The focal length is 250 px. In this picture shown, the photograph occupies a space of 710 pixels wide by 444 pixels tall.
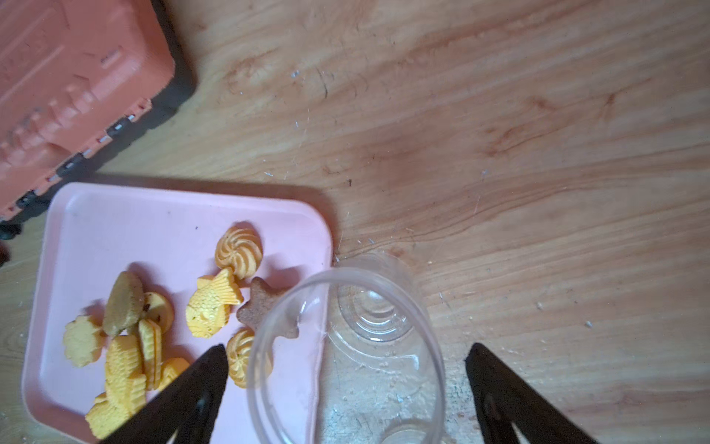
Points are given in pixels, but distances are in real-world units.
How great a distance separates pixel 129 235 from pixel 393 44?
0.294 meters

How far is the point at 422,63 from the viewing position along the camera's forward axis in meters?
0.194

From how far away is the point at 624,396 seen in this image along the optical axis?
0.494 ft

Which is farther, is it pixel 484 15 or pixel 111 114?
pixel 111 114

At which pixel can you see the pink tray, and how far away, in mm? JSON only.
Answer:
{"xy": [154, 215], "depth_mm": 239}

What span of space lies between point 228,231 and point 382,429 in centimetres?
18.4

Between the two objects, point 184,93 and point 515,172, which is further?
point 184,93

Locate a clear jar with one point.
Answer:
(376,319)

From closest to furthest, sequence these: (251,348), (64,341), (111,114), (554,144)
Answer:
(554,144)
(251,348)
(111,114)
(64,341)

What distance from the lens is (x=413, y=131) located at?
0.191 m

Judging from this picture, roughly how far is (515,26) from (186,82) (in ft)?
0.910

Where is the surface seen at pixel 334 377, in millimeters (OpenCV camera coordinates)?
(-10, 116, 191)

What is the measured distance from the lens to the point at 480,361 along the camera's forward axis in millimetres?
87

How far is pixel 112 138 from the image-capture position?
22.9 centimetres

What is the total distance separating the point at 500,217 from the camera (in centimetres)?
17.3

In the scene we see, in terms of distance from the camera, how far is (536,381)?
16.1cm

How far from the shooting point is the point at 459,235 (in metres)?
0.178

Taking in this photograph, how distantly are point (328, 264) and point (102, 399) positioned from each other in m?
0.228

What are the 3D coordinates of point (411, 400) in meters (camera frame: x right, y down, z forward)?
(0.045, 0.123, 0.177)
